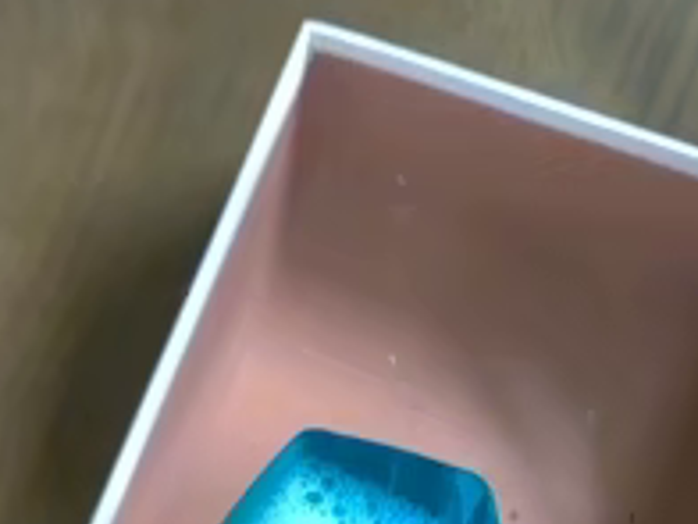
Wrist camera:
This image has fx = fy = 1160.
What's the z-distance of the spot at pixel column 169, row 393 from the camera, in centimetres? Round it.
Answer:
Close to 29 cm.
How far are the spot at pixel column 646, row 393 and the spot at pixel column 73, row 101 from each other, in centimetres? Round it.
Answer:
About 22 cm.
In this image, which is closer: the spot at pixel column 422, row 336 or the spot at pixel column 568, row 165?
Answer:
The spot at pixel column 568, row 165 is nearer.
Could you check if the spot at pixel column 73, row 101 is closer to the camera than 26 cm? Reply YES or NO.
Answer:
NO
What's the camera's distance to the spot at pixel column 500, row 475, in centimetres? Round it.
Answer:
Estimated at 36 cm.
